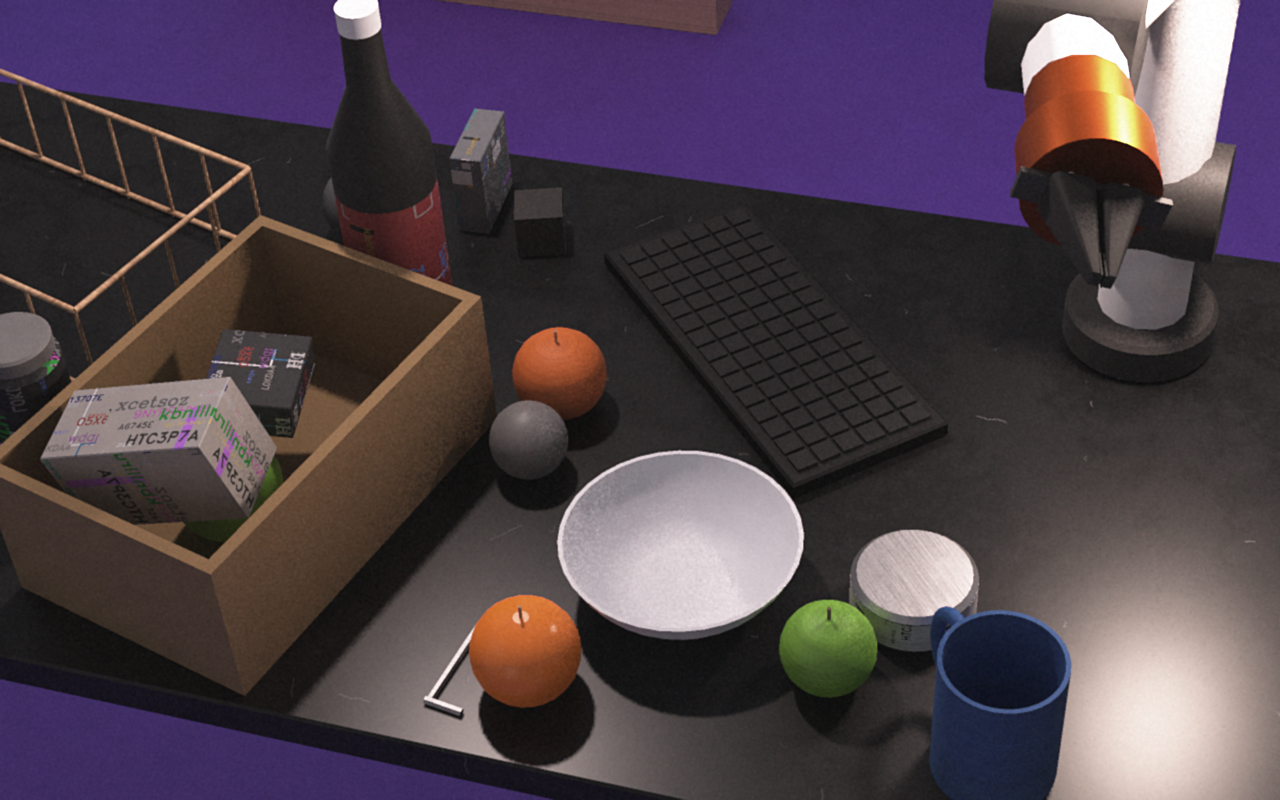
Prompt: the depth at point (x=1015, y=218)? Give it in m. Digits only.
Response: 3.13

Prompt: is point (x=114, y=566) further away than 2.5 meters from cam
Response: No

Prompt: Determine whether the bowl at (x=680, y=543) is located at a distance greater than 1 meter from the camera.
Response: Yes

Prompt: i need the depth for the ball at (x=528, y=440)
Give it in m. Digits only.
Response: 1.50

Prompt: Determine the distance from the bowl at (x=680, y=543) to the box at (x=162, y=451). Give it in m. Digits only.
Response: 0.36

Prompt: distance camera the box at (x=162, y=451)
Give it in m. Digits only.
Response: 1.36

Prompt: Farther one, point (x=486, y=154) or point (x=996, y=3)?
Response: point (x=486, y=154)

